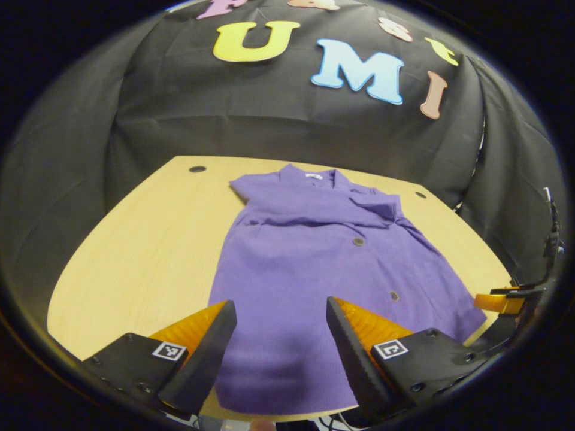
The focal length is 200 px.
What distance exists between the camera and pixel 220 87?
569 mm

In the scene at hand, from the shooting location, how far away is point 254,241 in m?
0.324

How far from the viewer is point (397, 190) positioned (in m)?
0.692

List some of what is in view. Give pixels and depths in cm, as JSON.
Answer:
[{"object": "purple button-front dress", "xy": [318, 269], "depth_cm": 29.5}]

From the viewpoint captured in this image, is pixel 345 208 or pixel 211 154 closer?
pixel 345 208

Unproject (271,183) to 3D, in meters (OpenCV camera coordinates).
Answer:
(-0.042, -0.097, 0.503)

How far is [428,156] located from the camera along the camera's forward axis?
724 millimetres

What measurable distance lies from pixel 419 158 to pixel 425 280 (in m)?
0.745

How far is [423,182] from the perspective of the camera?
32.09 inches

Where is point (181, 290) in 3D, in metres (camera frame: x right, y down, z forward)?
(-0.154, 0.124, 0.228)

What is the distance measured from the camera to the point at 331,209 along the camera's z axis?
42.3 cm

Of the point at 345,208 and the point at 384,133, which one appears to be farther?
the point at 384,133

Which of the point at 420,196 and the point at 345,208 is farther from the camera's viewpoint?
the point at 420,196

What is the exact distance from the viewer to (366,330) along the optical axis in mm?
88

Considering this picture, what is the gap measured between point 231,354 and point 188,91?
3.126ft

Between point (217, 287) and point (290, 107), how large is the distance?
711 millimetres

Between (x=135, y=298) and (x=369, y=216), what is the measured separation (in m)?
0.507

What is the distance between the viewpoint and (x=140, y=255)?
0.259 meters
